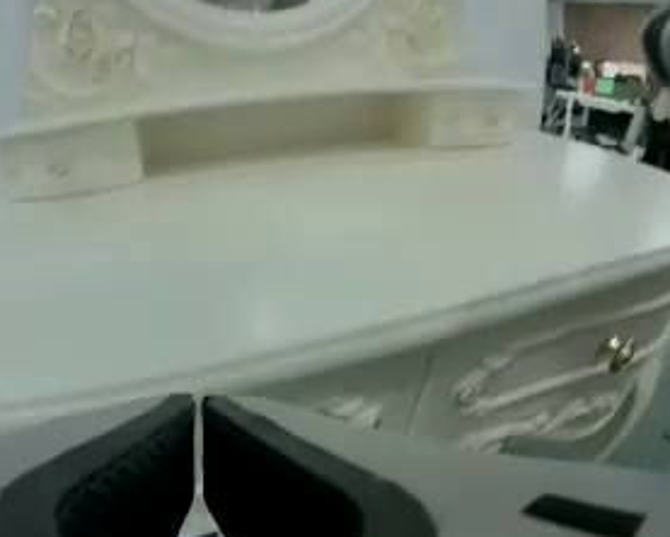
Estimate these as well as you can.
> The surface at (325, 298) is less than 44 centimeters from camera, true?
yes
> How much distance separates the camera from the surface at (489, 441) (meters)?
0.336 meters
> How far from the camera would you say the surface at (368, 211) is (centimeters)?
32.5 centimeters
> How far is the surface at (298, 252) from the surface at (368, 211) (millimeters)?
95 millimeters
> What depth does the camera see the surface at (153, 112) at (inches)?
12.8 inches
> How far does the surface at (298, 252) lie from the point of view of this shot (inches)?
10.1 inches
